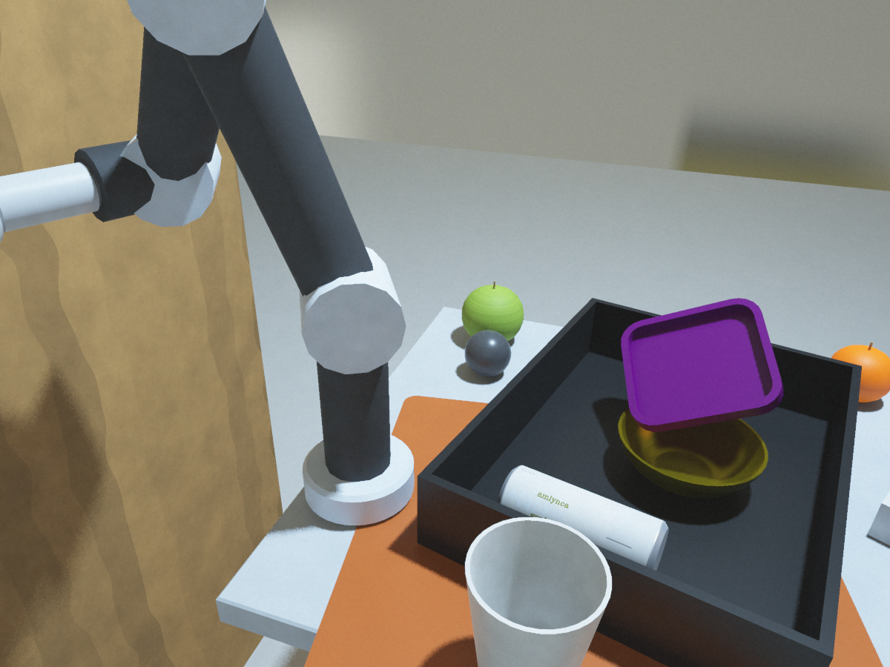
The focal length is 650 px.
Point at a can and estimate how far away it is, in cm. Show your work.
Location: (587, 515)
Edge pixels: (505, 479), (664, 547)
Apparent size = sqrt((664 - 505)**2 + (547 - 479)**2) = 173 px
Actual size ~ 13.5 cm
Depth = focal length * actual size / apparent size = 650 * 13.5 / 173 = 50.7 cm
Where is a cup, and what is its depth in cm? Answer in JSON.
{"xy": [535, 594], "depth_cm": 46.8}
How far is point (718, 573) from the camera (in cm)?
53.8
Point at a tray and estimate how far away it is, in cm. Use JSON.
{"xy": [700, 366], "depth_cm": 65.4}
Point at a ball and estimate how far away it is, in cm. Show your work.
Location: (487, 353)
Edge pixels: (464, 353), (510, 353)
Apparent size = 510 - 464 = 46 px
Actual size ~ 5.4 cm
Depth = focal length * actual size / apparent size = 650 * 5.4 / 46 = 76.3 cm
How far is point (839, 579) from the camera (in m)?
0.444
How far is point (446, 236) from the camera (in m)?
3.417
